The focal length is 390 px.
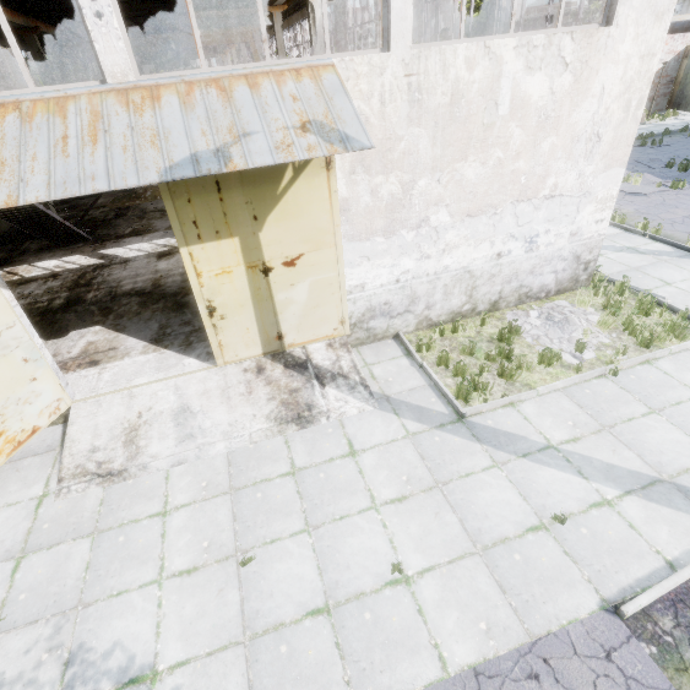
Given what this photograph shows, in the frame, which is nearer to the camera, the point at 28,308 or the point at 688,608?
the point at 688,608

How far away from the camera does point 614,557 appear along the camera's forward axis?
506 centimetres

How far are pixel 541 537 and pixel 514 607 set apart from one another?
994 mm

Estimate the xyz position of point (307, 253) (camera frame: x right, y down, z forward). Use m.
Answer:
(-0.72, -1.72, 7.22)

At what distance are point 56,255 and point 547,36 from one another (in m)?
16.2

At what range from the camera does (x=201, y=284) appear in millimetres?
6908

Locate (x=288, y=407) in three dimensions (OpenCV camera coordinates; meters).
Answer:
(-1.07, 1.16, 7.34)

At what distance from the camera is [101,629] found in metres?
4.73

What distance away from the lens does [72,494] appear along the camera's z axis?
625 cm

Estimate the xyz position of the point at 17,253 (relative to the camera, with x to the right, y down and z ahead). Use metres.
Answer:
(-12.84, -3.61, 14.73)

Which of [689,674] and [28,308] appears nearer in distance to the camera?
[689,674]

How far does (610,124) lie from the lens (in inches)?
306

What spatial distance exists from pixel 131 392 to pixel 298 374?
10.8 feet

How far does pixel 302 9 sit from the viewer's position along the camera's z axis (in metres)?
25.0

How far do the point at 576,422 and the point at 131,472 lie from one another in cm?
747

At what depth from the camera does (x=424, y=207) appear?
295 inches

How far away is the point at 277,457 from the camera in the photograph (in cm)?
658

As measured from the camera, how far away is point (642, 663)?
4.24 meters

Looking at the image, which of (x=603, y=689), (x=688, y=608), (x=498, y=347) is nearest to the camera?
(x=603, y=689)

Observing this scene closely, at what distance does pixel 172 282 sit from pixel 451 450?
9.20 m

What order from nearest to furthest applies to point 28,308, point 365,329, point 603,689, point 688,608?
point 603,689
point 688,608
point 365,329
point 28,308

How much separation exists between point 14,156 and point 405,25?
5594 mm
